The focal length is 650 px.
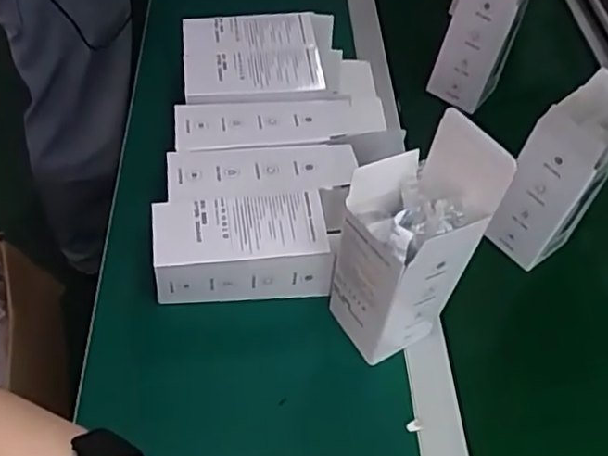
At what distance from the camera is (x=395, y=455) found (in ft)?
1.913

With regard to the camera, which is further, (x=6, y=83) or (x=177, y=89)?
(x=6, y=83)

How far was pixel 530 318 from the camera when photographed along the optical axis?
0.872 m

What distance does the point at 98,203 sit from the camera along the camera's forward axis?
1.260m

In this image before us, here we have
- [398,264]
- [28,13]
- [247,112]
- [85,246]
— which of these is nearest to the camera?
[398,264]

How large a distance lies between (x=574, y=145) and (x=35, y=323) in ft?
2.887

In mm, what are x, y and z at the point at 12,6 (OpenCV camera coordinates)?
(-452, -342, 977)

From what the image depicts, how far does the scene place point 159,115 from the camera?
0.717m

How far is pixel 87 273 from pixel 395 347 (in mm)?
1042

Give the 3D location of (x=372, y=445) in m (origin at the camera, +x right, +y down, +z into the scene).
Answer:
(0.061, 0.195, 0.588)

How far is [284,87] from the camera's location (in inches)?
29.11

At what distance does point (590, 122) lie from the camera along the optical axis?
0.565 meters

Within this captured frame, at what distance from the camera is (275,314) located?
643mm

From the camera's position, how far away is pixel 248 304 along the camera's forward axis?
64.2 centimetres

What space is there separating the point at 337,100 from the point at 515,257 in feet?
0.838

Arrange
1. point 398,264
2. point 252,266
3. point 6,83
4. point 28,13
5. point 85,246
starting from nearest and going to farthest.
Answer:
point 398,264
point 252,266
point 28,13
point 85,246
point 6,83

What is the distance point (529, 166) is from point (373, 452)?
0.992 feet

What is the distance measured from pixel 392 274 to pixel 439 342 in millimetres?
153

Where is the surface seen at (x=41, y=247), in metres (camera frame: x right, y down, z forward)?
(-0.738, 0.056, 1.784)

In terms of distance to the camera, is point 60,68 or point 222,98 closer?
point 222,98

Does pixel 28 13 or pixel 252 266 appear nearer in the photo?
pixel 252 266

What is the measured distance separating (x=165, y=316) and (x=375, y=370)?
0.691ft

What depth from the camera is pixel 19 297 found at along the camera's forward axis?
1.073 meters
